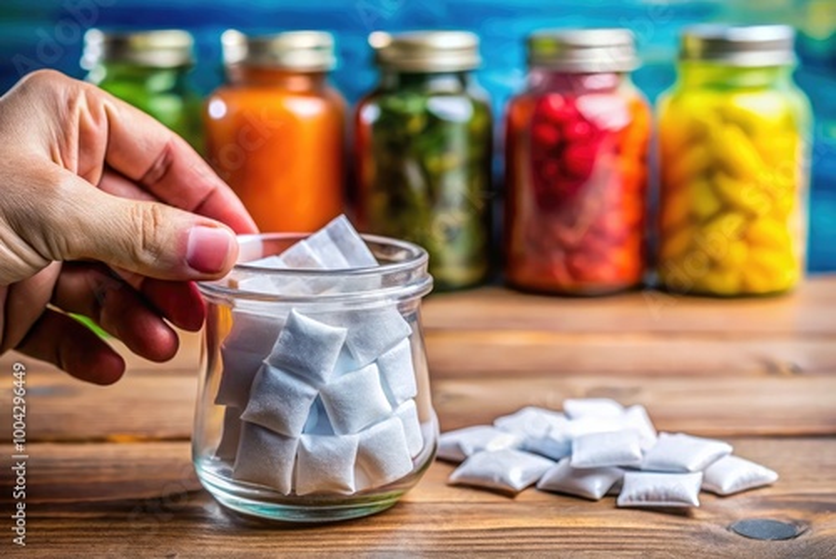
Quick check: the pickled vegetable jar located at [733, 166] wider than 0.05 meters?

Yep

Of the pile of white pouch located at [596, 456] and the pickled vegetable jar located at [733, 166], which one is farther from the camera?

The pickled vegetable jar

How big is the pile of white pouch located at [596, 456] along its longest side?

0.120 meters

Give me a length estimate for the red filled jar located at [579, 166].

0.131 meters

